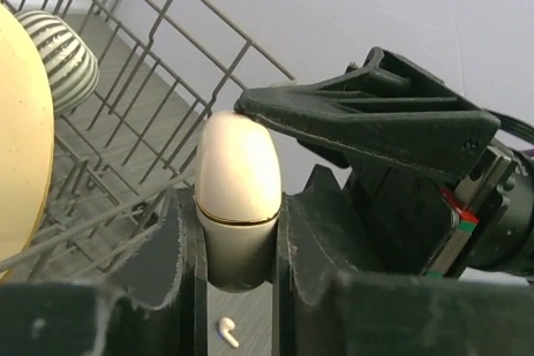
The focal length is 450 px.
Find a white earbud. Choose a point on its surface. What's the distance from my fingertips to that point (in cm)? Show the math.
Where the fingertips would meet: at (242, 205), depth ≈ 14.9 cm
White earbud: at (237, 171), depth ≈ 11.2 cm
Forward = object depth − fingertip depth = 11.2 − 14.9 = -3.7 cm
Right of the fingertips ≈ -0.1 cm
Down from the fingertips ≈ -1.3 cm
Straight-line distance = √(forward² + right² + down²) = √((-3.7)² + (-0.1)² + (-1.3)²) = 3.9 cm
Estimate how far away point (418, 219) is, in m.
0.173
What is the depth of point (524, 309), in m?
0.033
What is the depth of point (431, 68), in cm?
68.4
